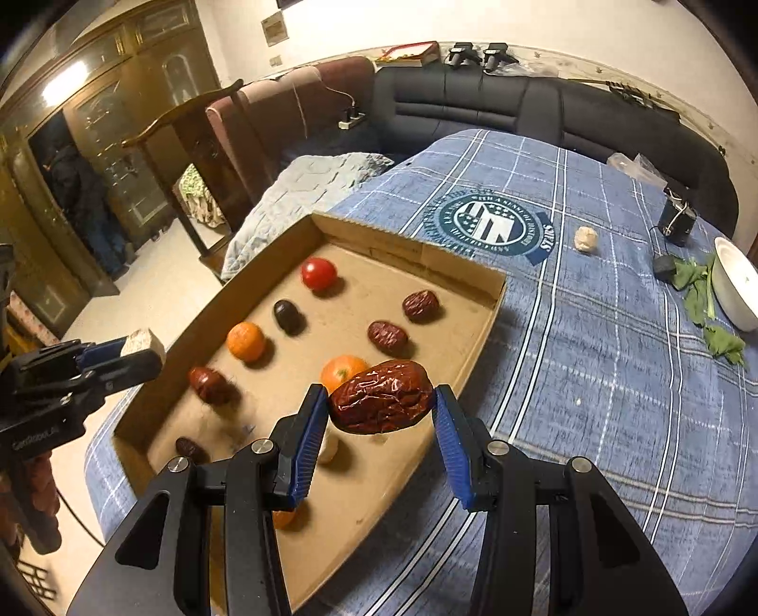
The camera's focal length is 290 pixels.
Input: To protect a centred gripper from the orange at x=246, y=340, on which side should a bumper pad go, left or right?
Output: Left.
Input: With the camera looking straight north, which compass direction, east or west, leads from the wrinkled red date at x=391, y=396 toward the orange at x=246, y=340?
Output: West.
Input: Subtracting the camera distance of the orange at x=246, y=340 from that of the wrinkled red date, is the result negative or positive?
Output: Negative.
